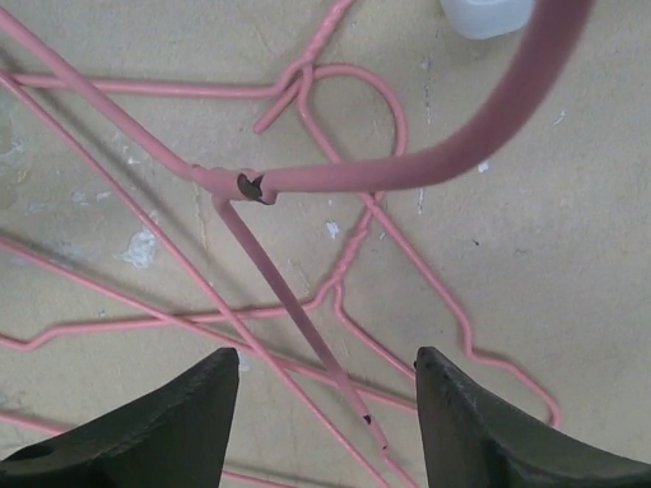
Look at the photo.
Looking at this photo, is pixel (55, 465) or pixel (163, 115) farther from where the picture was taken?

pixel (163, 115)

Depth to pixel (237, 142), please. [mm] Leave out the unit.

213

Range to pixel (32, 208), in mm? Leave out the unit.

226

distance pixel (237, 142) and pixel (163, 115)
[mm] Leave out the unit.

31

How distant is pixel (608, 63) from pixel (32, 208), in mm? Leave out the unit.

253

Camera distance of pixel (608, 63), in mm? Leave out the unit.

198

